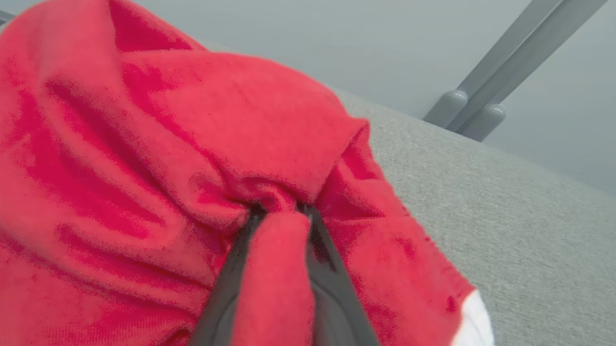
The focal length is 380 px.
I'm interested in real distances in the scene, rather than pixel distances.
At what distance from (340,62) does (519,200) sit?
41.1 cm

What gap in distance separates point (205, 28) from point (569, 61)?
20.96 inches

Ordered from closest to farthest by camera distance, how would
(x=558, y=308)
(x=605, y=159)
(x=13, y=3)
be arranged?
(x=558, y=308) < (x=13, y=3) < (x=605, y=159)

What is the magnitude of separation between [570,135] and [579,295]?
20.31 inches

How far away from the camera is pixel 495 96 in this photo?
0.622 m

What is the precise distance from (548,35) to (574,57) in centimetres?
5.5

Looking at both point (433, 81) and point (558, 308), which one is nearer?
point (558, 308)

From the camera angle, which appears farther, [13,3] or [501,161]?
[13,3]

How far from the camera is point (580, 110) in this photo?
61.6 centimetres

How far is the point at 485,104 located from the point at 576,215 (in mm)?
392

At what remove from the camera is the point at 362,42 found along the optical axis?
1.910 ft

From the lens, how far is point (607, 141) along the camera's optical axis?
0.652 metres

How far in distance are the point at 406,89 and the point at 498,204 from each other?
412 millimetres

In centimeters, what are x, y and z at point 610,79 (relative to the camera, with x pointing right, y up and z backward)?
(42.5, 13.2, -56.7)

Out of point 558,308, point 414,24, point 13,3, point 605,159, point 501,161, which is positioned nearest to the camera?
point 558,308

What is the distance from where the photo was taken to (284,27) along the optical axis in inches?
22.89

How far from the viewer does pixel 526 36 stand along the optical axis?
0.541m

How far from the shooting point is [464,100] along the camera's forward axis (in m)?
0.621

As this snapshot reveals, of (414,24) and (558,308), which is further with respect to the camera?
(414,24)

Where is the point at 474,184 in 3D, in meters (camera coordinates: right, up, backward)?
(0.110, -0.008, -0.260)

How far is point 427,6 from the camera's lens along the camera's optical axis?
529 millimetres

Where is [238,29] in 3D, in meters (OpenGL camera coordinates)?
(-0.109, 0.225, -0.596)

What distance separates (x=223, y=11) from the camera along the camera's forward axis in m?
0.574
